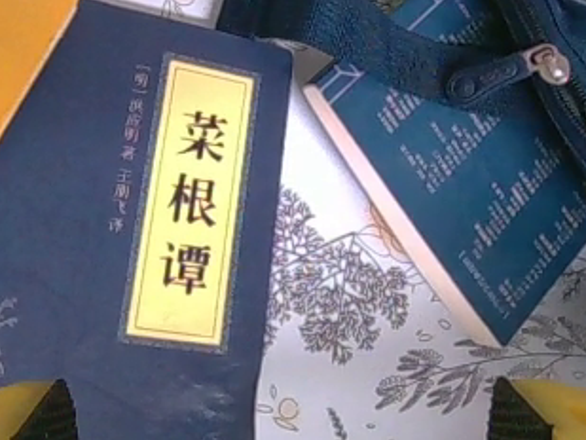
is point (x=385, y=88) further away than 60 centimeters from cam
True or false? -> false
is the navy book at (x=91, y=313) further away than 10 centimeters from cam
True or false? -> true
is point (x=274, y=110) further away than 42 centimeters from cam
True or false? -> false
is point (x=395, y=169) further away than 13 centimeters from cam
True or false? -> true
